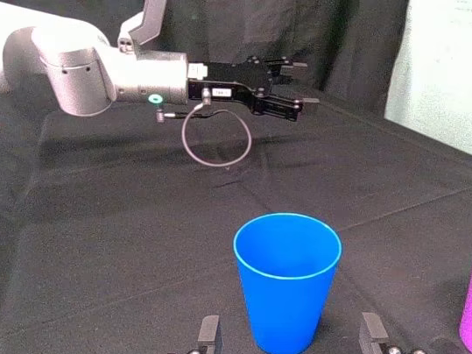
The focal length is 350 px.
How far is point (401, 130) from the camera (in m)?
0.605
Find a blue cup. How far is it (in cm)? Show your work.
Location: (287, 253)
Edge pixels: (256, 340), (298, 215)
Apparent size = sqrt((298 - 256)^2 + (340 - 215)^2) = 132 px
Actual size: about 8.9 cm
Depth = focal length * actual size / apparent size = 350 * 8.9 / 132 = 23.6 cm
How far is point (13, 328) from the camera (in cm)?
25.0
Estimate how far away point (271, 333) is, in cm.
21.6
